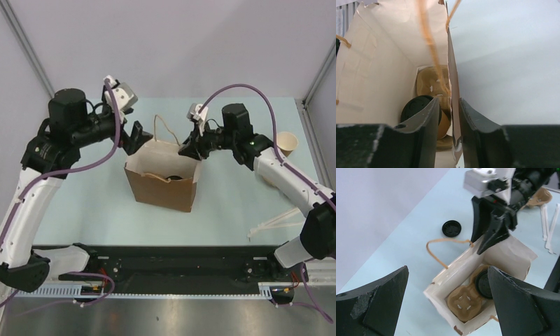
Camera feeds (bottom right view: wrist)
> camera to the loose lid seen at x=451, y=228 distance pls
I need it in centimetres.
64.4
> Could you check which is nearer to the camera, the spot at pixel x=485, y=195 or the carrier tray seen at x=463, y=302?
spot at pixel x=485, y=195
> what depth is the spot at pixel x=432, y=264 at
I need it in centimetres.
59.6
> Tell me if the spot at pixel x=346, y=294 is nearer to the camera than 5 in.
Yes.
